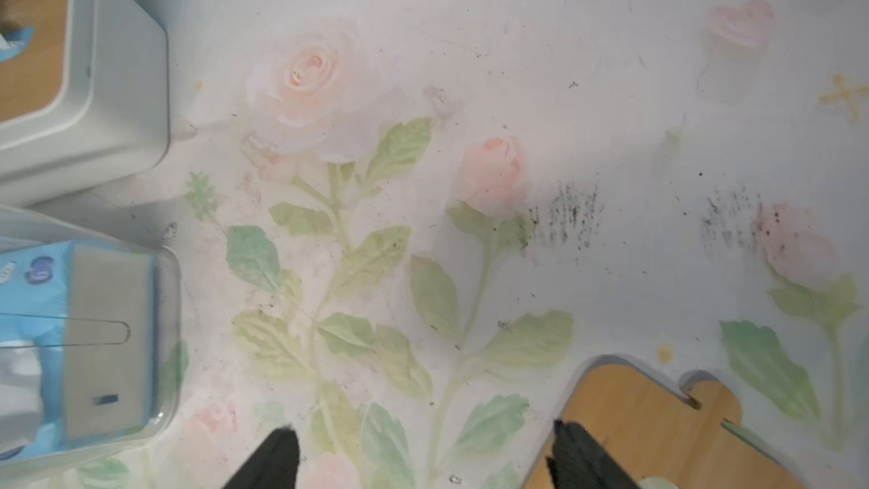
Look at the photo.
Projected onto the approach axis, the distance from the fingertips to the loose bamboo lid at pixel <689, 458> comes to 5.5 cm.
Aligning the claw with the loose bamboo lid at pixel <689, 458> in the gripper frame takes 13.1 cm to the right and 8.9 cm down.
